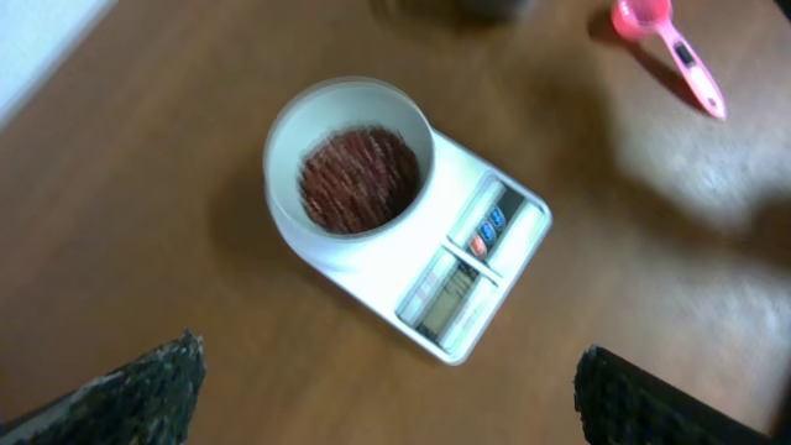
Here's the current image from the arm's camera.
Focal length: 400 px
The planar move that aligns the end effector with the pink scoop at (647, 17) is 23.8 centimeters right and 8.1 centimeters up.
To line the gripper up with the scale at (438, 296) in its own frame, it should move 3.4 centimeters right and 12.0 centimeters down.
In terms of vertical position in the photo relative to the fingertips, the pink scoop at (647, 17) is further up.
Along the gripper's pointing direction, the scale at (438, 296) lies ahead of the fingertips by 19.1 centimeters.
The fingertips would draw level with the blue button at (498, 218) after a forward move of 23.0 centimeters.
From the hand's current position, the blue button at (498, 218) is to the right.
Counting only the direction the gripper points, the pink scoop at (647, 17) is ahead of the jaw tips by 35.4 centimeters.
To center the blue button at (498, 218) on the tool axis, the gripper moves 8.5 centimeters right and 7.0 centimeters down.
